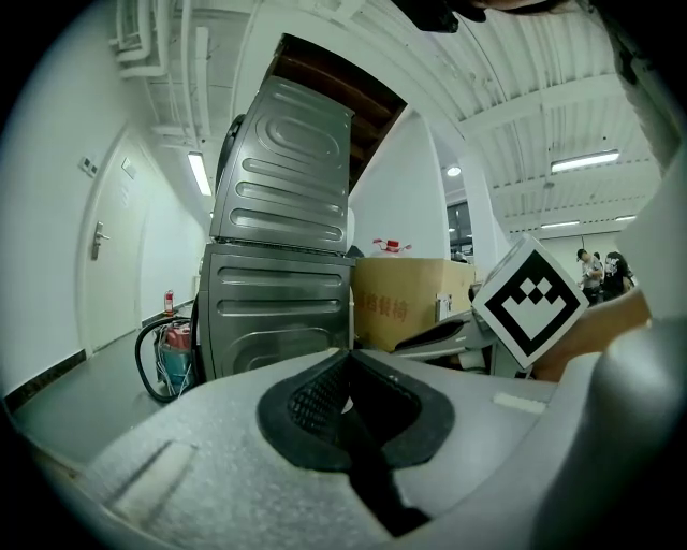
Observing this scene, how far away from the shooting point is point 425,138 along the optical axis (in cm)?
109.4

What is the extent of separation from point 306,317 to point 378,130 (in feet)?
6.108

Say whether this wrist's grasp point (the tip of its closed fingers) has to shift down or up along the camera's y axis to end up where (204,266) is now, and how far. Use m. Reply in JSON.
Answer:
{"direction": "up", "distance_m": 0.067}

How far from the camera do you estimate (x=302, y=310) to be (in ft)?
1.689

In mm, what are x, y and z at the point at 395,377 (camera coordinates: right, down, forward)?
(23, 50, 67)

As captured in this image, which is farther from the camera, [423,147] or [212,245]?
[423,147]

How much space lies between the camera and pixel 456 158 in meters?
1.584

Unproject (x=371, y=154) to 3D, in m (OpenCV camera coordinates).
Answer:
(0.267, -1.241, 1.473)

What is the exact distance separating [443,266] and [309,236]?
48.7 cm

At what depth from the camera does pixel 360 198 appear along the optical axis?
5.906 feet

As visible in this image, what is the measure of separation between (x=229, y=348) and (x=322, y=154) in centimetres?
75.4

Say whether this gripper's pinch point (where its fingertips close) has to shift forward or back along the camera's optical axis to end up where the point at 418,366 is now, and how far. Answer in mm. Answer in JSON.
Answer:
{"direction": "back", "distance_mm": 36}

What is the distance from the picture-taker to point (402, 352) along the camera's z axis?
164 mm

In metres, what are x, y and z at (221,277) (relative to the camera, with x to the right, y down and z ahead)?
(-0.344, 0.015, 0.382)

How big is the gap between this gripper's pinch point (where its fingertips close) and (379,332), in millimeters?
695

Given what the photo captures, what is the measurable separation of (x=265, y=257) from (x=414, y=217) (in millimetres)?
1168

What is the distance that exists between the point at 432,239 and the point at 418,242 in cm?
11.8

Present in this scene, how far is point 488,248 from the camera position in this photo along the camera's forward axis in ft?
4.414

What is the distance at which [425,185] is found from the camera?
112.8 centimetres

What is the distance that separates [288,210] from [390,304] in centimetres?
56.0

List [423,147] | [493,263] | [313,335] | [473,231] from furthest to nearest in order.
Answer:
[473,231], [493,263], [423,147], [313,335]

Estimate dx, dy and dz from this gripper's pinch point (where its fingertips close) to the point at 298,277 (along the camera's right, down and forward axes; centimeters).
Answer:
(-16.2, -3.5, 40.2)

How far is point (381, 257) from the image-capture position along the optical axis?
0.771 m

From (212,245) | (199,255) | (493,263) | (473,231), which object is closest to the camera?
(212,245)

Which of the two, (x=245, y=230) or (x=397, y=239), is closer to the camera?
(x=245, y=230)

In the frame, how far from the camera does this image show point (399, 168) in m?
1.330

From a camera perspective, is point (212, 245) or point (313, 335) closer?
point (212, 245)
